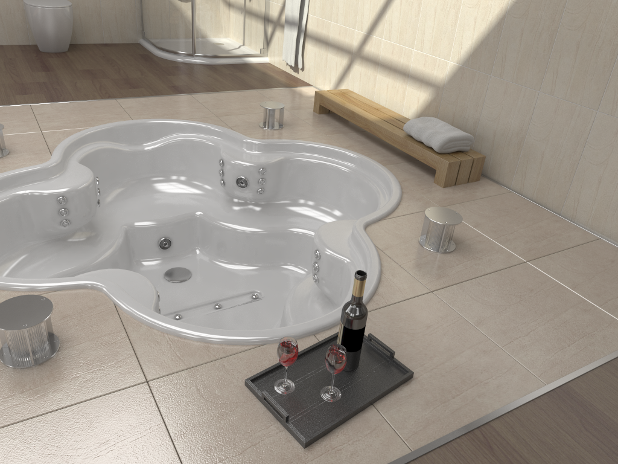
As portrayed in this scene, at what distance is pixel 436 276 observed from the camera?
197cm

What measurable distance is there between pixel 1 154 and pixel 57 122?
516 mm

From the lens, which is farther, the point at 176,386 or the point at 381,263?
the point at 381,263

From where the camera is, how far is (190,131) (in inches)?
125

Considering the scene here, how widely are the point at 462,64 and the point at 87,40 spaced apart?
3.47 metres

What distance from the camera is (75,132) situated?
2898mm

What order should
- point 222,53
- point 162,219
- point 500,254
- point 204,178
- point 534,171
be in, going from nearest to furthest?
point 500,254, point 534,171, point 162,219, point 204,178, point 222,53

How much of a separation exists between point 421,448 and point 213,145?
2.23 m

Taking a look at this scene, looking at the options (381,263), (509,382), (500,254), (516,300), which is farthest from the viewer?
(500,254)

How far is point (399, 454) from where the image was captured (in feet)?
4.20

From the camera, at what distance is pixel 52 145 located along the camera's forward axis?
2713mm

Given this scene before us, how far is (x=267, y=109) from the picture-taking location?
319 cm

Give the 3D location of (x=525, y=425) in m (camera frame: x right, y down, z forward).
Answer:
(0.56, 0.50, 1.39)

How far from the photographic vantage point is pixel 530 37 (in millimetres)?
2492

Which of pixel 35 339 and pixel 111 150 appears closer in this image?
pixel 35 339

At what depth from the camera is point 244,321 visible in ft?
8.68

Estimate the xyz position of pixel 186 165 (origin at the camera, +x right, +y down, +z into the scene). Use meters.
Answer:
(-0.73, -0.40, 3.22)

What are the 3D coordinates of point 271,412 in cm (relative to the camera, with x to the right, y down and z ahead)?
(-9, 45, 135)

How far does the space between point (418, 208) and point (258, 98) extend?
1.78 meters

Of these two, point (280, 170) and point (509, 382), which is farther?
point (280, 170)

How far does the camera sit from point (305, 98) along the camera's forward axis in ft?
12.7

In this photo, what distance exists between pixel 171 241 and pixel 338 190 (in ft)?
3.21

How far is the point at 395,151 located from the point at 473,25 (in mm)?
769
